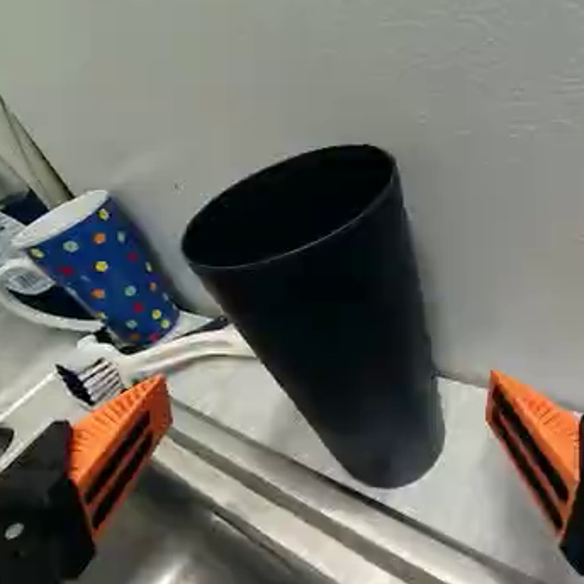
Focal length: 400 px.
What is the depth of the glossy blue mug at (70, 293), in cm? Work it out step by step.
True span ≈ 12.3 cm
Edge pixels: (27, 318), (145, 251)
Span in the image = √((145 − 27)² + (318 − 251)²) = 136 px
Depth = focal length × true span / span in the image = 400 × 12.3 / 136 = 36.2 cm
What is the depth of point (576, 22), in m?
0.127
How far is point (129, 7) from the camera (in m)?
0.216
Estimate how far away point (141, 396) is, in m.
0.158
